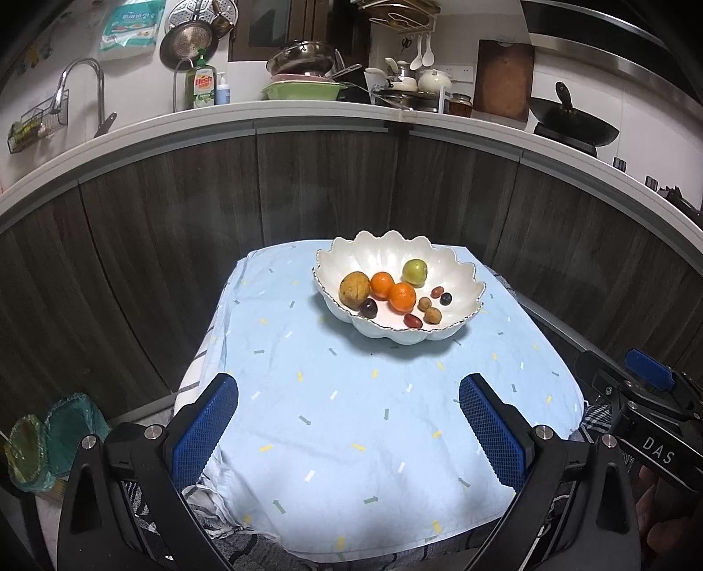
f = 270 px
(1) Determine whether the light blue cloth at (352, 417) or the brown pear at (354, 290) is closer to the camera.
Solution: The light blue cloth
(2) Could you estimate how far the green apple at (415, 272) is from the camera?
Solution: About 47.4 centimeters
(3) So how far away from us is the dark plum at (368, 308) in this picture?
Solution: About 41.0 centimeters
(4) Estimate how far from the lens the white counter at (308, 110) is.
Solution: About 49.4 centimeters
